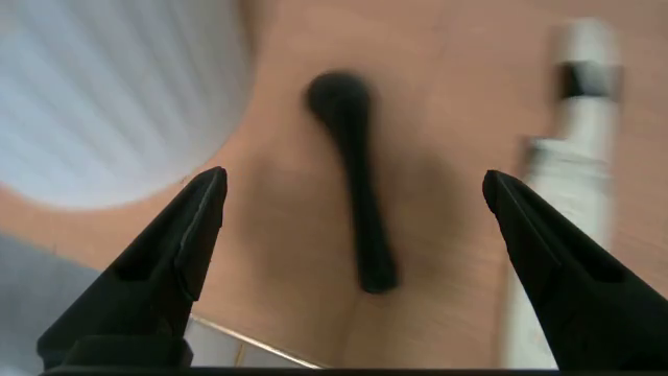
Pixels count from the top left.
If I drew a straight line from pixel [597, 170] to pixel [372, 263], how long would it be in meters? ~0.179m
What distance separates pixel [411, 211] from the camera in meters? ~0.216m
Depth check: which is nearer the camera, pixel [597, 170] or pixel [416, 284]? pixel [416, 284]
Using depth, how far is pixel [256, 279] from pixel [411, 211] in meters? ~0.103m
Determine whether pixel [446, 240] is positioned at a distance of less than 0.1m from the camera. nope
